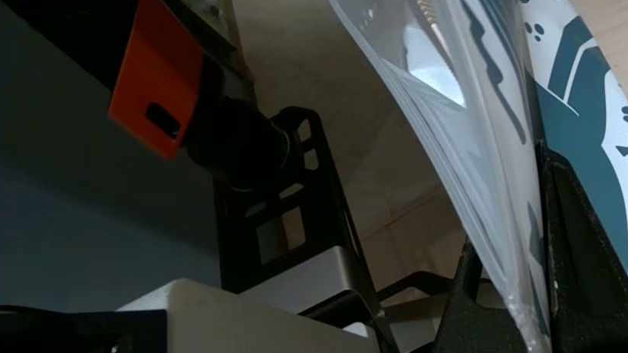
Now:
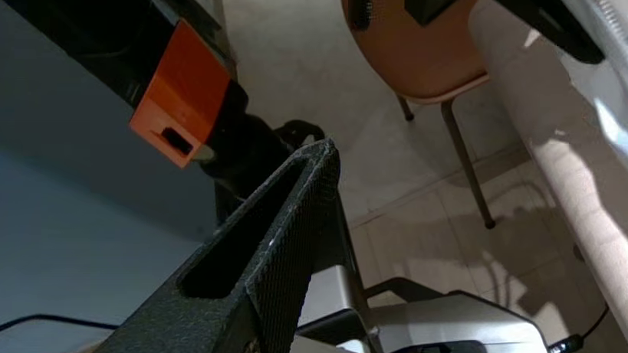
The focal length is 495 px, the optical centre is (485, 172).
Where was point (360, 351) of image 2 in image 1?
[364, 333]
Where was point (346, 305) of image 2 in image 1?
[347, 286]
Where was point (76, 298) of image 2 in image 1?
hidden
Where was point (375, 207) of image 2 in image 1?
[397, 207]
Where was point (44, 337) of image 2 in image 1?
out of view
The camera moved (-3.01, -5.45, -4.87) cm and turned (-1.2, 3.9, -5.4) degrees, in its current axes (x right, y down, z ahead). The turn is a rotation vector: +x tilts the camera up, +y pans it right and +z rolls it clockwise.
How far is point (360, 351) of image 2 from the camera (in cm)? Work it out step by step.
Match in image 1: (364, 333)
Lens distortion: small
With the camera's turn undone = (364, 333) rotated by (1.2, -3.9, 5.4) degrees = (314, 311)
Shift in x = 314 - 360 = -46 px
Pixels from centre = 314 - 485 = -171 px
Depth = (focal length · move right - pixels from centre · move ahead) / shift = (495 · (-3.01) - (-171) · (-4.87)) / (-46) = (-1489.95 - 832.77) / (-46) = -2322.72 / (-46) = 50.5 cm
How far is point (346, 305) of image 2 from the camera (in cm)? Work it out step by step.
Match in image 1: (347, 286)
Lens distortion: small
With the camera's turn undone = (347, 286) rotated by (1.2, -3.9, 5.4) degrees = (301, 262)
Shift in x = 301 - 346 = -45 px
Pixels from centre = 301 - 485 = -184 px
Depth = (focal length · move right - pixels from centre · move ahead) / shift = (495 · (-3.01) - (-184) · (-4.87)) / (-45) = (-1489.95 - 896.08) / (-45) = -2386.03 / (-45) = 53.0 cm
